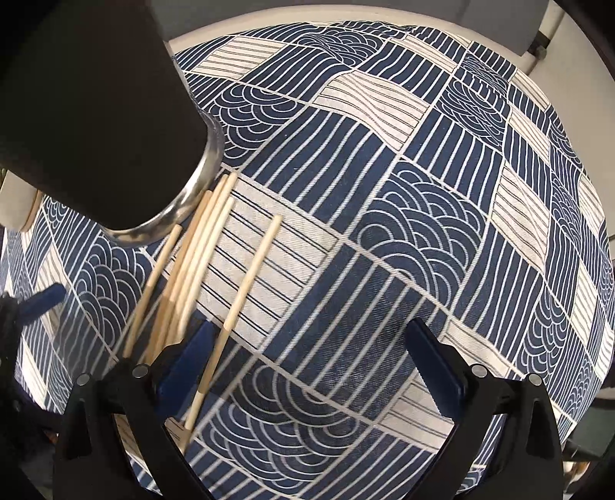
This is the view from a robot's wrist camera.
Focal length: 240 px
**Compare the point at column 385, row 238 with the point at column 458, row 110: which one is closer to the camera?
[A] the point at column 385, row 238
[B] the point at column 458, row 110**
A

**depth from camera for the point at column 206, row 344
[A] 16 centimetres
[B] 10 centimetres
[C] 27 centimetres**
B

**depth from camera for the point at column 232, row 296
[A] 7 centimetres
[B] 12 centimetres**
B

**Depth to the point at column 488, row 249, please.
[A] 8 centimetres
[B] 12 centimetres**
B

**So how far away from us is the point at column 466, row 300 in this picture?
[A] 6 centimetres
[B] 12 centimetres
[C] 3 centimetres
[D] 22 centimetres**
B

